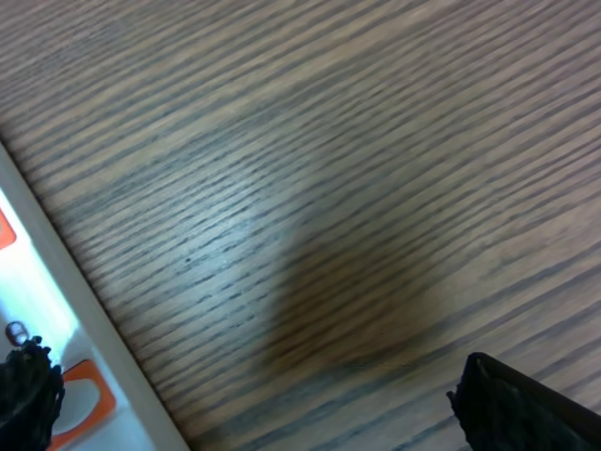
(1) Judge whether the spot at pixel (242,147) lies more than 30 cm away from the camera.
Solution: No
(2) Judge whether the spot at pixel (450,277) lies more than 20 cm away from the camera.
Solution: No
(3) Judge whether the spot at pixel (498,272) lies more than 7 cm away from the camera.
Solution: Yes
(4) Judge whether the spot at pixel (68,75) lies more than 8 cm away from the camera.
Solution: Yes
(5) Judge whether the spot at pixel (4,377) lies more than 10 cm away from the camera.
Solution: No
